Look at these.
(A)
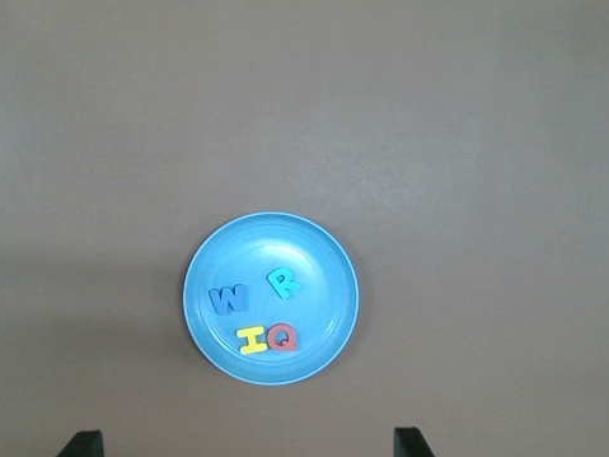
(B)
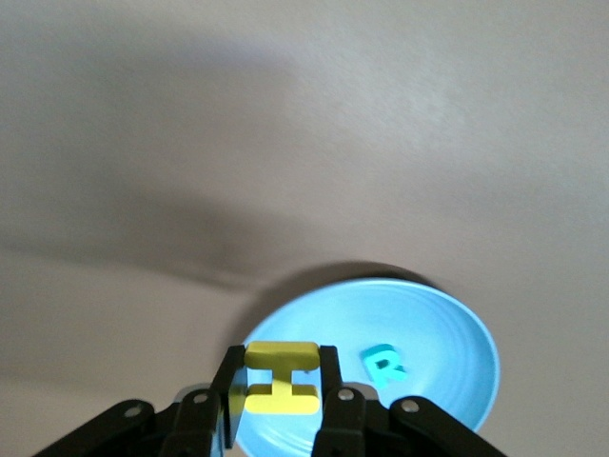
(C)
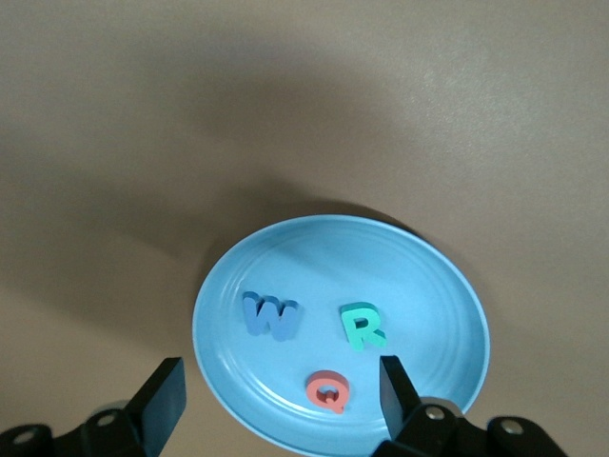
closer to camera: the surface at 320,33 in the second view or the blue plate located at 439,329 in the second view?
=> The surface at 320,33 in the second view.
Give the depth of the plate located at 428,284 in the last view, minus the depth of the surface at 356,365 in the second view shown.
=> -3.8 cm.
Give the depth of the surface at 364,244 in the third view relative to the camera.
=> 23.7 cm.
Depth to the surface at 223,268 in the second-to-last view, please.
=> 24.4 cm.
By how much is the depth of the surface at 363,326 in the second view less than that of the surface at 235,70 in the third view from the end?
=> 29.8 cm.
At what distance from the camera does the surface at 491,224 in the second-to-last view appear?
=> 24.8 cm.
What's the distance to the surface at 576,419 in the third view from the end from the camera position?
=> 60.5 cm.
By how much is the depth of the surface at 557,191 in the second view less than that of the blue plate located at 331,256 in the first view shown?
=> 32.5 cm.
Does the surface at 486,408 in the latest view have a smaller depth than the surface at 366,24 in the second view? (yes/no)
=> No.
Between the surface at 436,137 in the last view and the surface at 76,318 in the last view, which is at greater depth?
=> The surface at 76,318 in the last view.
